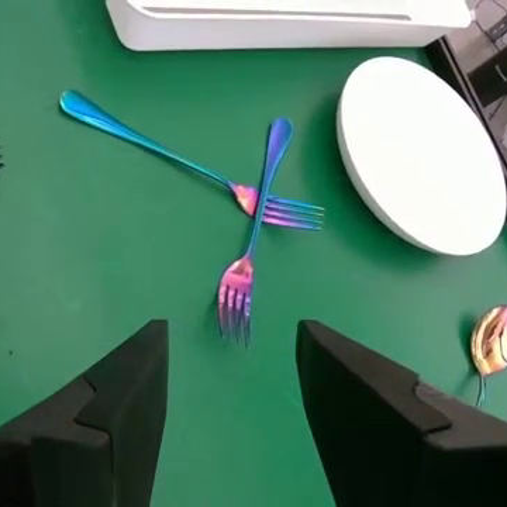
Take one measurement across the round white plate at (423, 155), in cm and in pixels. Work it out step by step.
Actual size ≈ 19.3 cm
Opposite edges: (352, 71), (489, 247)
Apparent size = sqrt((489 - 352)^2 + (247 - 71)^2) = 223 px
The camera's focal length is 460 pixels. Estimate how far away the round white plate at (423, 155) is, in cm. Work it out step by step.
Distance = focal length * actual size / apparent size = 460 * 19.3 / 223 = 39.8 cm
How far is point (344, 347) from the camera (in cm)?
8.9
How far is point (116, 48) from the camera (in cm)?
33.3
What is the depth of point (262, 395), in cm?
29.4
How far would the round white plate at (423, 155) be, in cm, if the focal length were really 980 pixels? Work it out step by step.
Distance = focal length * actual size / apparent size = 980 * 19.3 / 223 = 84.8 cm
